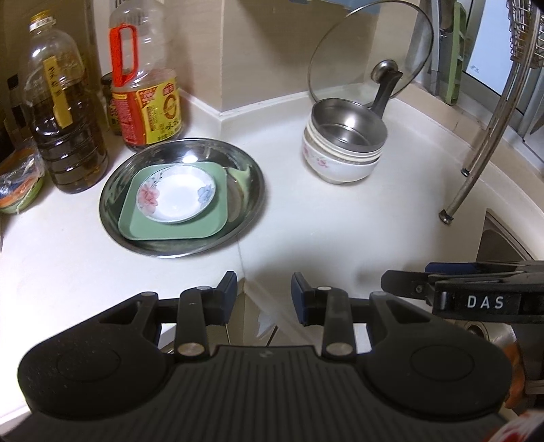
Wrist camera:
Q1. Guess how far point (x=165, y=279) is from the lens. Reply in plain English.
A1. Estimated at 25.3 cm.

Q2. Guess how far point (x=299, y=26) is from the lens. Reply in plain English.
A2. 35.2 cm from the camera.

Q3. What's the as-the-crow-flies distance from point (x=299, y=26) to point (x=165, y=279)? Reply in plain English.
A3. It comes to 44.8 cm.

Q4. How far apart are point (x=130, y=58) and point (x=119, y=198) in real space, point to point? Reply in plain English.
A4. Around 20.5 cm.

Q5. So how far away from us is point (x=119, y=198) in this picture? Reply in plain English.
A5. The depth is 29.5 cm.

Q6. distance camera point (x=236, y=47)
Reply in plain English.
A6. That's 31.5 cm.

